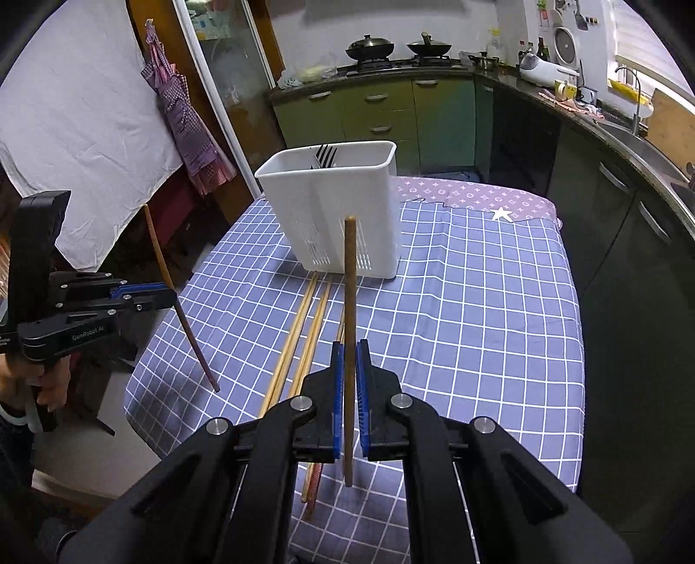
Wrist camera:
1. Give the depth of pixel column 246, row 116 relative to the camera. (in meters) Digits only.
1.166
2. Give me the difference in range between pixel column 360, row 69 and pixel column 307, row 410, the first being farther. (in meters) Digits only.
1.251
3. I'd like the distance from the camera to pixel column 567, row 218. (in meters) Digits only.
0.680
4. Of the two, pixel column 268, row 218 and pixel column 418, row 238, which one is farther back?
pixel column 268, row 218
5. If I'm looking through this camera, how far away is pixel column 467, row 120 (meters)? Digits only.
1.362
